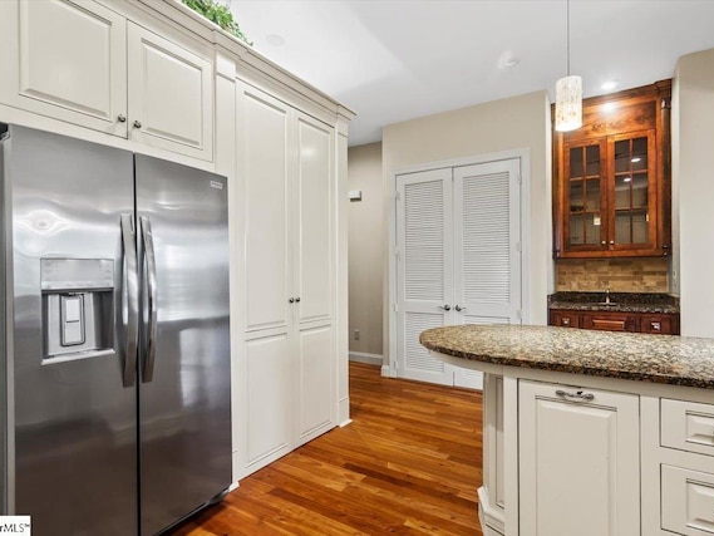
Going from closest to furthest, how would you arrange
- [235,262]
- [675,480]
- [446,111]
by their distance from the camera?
[675,480], [235,262], [446,111]

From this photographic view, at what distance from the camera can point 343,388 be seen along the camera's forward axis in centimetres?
319

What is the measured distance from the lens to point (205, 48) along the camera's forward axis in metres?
2.12

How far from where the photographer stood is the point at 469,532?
72.0 inches

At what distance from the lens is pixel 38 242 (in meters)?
1.40

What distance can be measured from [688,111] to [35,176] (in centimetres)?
425

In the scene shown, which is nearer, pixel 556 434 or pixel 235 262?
pixel 556 434

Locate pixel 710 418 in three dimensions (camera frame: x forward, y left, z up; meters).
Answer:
(1.22, -1.17, -0.50)

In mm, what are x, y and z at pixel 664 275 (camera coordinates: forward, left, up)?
(3642, -3016, -74)

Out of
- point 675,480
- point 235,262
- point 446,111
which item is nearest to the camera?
point 675,480

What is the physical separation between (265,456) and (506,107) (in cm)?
376

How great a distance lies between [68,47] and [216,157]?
2.50 ft

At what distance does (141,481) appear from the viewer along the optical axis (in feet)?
5.63

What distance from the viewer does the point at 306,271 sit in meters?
2.84

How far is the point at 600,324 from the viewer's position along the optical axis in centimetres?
337

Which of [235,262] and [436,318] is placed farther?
[436,318]

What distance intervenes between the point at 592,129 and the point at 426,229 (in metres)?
1.94

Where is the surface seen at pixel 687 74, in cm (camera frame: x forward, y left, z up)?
(301, -268, 157)

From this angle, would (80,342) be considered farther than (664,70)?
No

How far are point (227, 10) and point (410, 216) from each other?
2681 mm

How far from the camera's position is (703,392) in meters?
1.22

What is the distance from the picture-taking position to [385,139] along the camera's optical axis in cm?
459

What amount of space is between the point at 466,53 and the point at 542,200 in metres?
1.51
